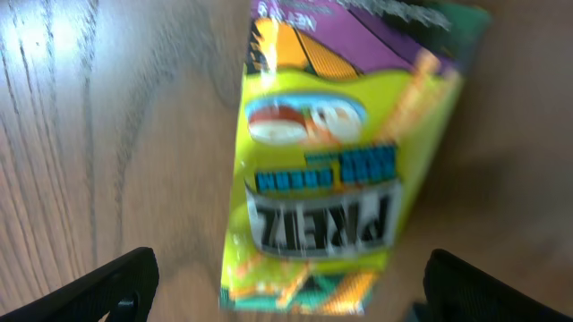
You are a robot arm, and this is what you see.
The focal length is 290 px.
Along the viewing direction, how far away is point (555, 141)? (in cm)
Answer:
14.6
please estimate depth for point (38, 50)
(in cm)
Answer:
11.1
closer one? point (70, 111) / point (497, 214)
Answer:
point (70, 111)
quick q: point (537, 142) under 30 cm from the cam? Return a boolean.
Answer:
True
what's the real distance point (70, 111) to point (260, 232)
(in cm)
Answer:
9.6
